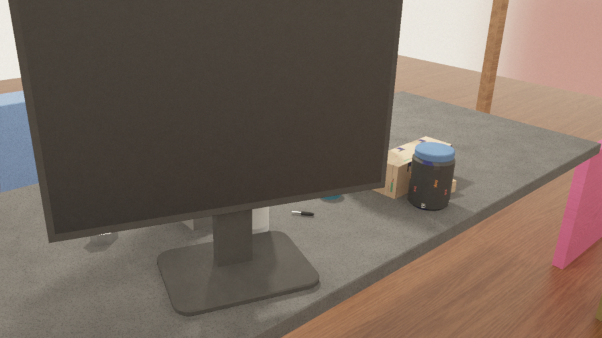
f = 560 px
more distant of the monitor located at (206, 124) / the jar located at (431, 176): The jar
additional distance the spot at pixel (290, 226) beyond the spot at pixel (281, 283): 18.0 centimeters
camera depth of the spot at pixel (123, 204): 73.8 centimeters
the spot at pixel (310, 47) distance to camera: 76.3 centimeters
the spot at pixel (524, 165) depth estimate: 129.7 centimeters
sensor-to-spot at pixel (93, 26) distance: 64.3 centimeters
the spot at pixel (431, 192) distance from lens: 104.5 centimeters
